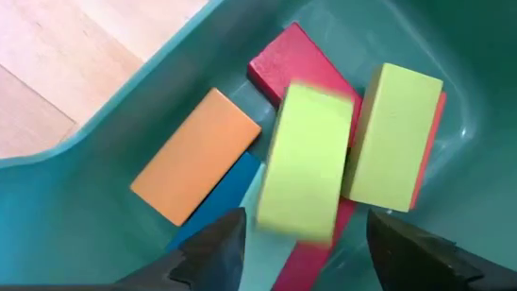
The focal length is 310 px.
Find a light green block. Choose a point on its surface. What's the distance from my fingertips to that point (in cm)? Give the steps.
Where the fingertips would meet: at (308, 219), depth ~ 10.9 cm
Light green block: at (404, 91), depth ~ 13.5 cm
Forward = object depth - fingertip depth = 13.5 - 10.9 = 2.6 cm
Right of the fingertips ~ 4.5 cm
Down from the fingertips ~ -5.2 cm
Distance = sqrt(forward**2 + right**2 + down**2) = sqrt(2.6**2 + 4.5**2 + (-5.2)**2) = 7.4 cm
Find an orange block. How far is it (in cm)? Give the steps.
Position in the image: (184, 171)
Opposite edges: (153, 207), (238, 108)
Apparent size = sqrt((238 - 153)**2 + (207 - 108)**2) = 130 px
Real size ~ 5.9 cm
Depth = focal length * real size / apparent size = 310 * 5.9 / 130 = 14.1 cm
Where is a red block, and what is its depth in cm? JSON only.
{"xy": [291, 59], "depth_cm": 14.2}
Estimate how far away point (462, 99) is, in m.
0.162
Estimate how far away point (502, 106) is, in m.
0.153
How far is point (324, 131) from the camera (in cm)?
12.2
